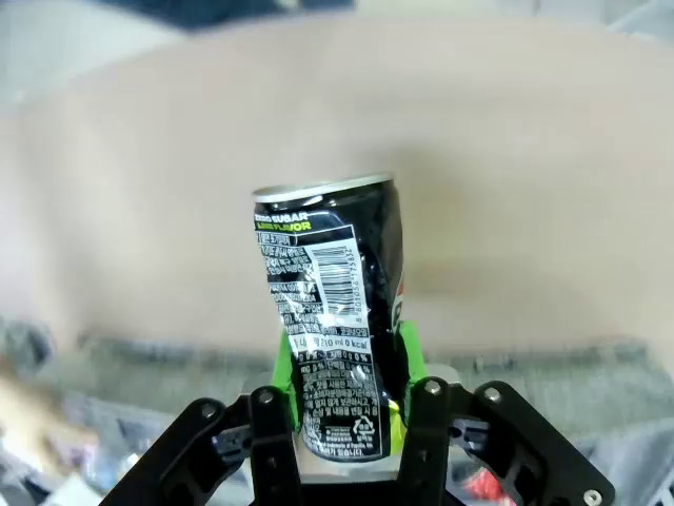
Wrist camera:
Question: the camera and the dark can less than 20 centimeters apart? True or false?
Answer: true

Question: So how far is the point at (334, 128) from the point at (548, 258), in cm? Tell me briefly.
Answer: Taking depth into account, the point at (334, 128) and the point at (548, 258) are 18.8 centimeters apart.

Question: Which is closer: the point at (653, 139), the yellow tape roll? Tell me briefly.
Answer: I can't find the yellow tape roll in this picture.

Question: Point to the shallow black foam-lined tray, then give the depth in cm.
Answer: I can't see the shallow black foam-lined tray here.

